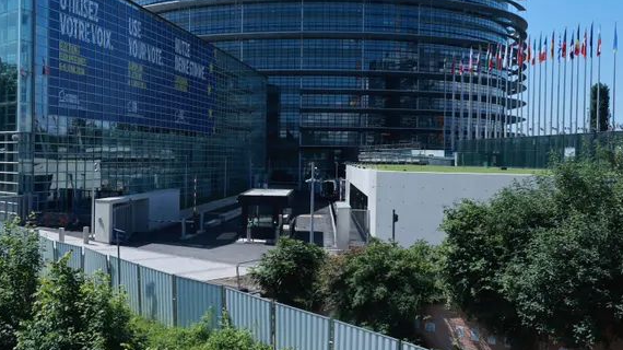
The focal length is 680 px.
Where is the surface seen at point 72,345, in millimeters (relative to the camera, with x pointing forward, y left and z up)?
(15212, 5582, -4002)

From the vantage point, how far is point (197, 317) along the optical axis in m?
16.5

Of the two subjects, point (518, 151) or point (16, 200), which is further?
point (16, 200)

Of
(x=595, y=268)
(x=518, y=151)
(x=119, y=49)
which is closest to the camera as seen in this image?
(x=595, y=268)

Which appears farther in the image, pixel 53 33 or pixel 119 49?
pixel 119 49

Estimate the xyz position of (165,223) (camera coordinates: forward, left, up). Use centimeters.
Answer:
(4232, 933, -312)

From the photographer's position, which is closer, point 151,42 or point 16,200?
point 16,200

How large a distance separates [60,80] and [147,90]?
12.2m

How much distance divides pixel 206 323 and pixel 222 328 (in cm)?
70

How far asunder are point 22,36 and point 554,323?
3040 centimetres

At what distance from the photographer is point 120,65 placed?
44.9 m

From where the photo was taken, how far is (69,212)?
3811cm

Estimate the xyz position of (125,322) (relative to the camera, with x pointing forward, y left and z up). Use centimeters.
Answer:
(1577, 446, -354)

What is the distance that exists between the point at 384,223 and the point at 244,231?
502 inches

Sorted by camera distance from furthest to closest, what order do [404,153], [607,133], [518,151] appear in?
[404,153], [518,151], [607,133]

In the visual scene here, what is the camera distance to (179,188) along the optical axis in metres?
57.8

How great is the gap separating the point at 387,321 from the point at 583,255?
4.54 m

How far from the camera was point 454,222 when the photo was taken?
15.7 m

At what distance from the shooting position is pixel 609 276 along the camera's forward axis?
13.6 m

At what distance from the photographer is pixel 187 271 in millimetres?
24454

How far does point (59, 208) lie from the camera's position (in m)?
37.8

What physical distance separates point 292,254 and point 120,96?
101ft

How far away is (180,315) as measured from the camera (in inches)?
663
